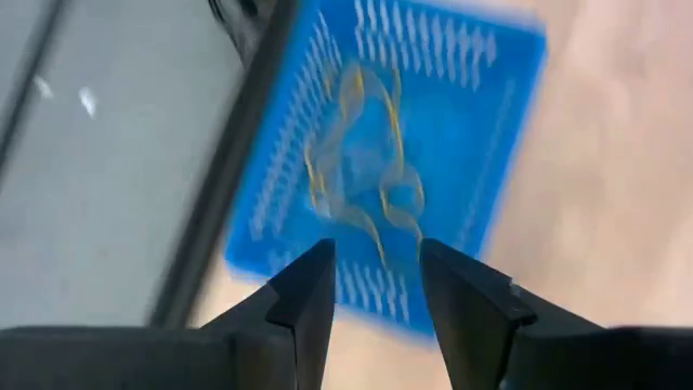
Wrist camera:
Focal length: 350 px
need the TCP aimed at the blue basket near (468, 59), camera frame up or down? up
Does the blue basket appear on the left or right relative to the tool tip? right
How far must you still advance to be level with the blue basket, in inches? Roughly is fine. Spell it out. four inches
